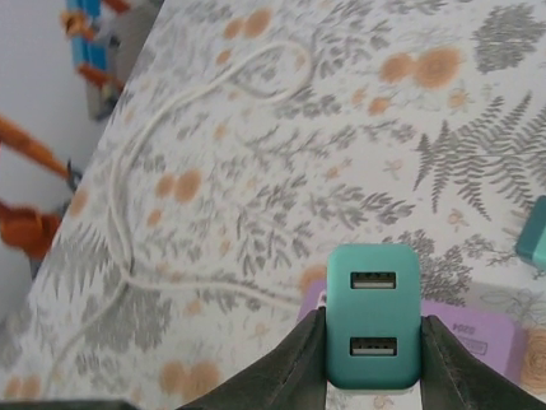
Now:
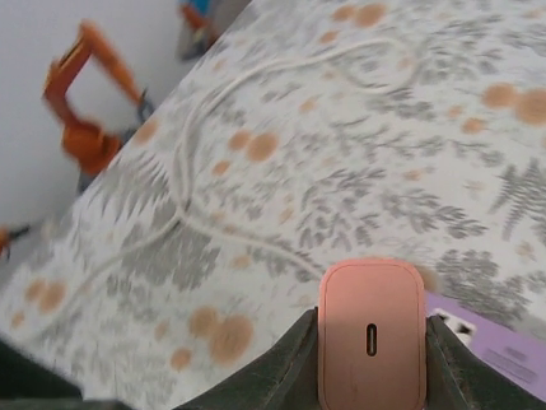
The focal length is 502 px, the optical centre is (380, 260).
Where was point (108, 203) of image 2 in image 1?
[60, 283]
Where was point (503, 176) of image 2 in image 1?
[418, 148]
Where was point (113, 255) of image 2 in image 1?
[75, 333]
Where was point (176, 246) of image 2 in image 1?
[130, 308]
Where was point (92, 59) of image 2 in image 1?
[3, 146]
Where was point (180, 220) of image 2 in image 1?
[127, 283]
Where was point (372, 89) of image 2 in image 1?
[275, 97]
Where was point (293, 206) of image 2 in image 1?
[229, 237]
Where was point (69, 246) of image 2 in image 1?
[33, 337]
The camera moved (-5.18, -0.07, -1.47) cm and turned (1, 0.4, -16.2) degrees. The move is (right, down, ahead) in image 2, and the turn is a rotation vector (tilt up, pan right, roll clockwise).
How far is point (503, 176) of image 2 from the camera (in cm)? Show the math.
Same point in image 1: (418, 148)
Lens distortion: small
With the camera's turn undone = (418, 148) rotated by (-1, -0.4, 16.2) degrees = (443, 172)
Disparity in x = 443 - 503 = -60 px
Pixels from centre = 443 - 380 = 63 px
Depth = (focal length * move right - pixels from centre * move ahead) / disparity = (502 * (-5.18) - 63 * (-1.47)) / (-60) = (-2600.36 - (-92.61)) / (-60) = -2507.75 / (-60) = 41.8 cm
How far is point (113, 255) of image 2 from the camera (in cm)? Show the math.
Same point in image 1: (75, 333)
Lens distortion: small
With the camera's turn undone = (75, 333) rotated by (-1, -0.4, 16.2) degrees = (60, 253)
Disparity in x = 60 - 113 = -53 px
Pixels from centre = 60 - 380 = -320 px
Depth = (focal length * move right - pixels from centre * move ahead) / disparity = (502 * (-5.18) - (-320) * (-1.47)) / (-53) = (-2600.36 - 470.4) / (-53) = -3070.76 / (-53) = 57.9 cm
